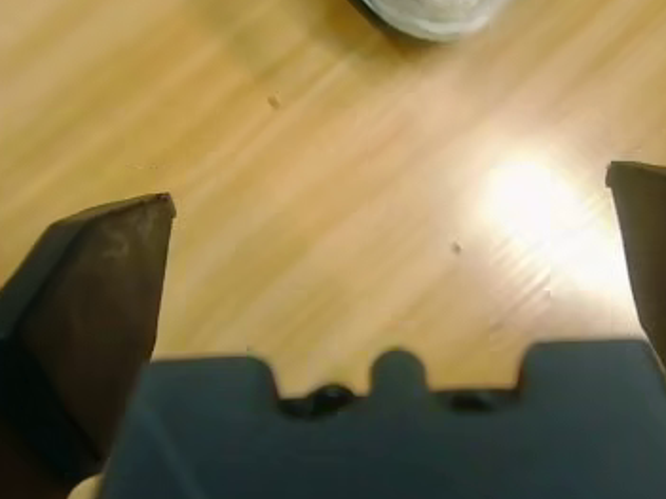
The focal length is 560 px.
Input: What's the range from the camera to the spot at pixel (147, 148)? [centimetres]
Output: Somewhere near 23.1 cm.
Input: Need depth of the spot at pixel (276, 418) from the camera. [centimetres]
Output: 5.3 cm.
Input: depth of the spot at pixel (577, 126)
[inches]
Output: It's about 9.4 in away.
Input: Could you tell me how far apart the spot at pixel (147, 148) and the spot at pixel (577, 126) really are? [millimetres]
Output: About 183 mm, straight-line.
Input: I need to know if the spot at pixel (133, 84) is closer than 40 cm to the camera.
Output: Yes
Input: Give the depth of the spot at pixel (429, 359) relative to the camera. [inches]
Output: Somewhere near 9.2 in.
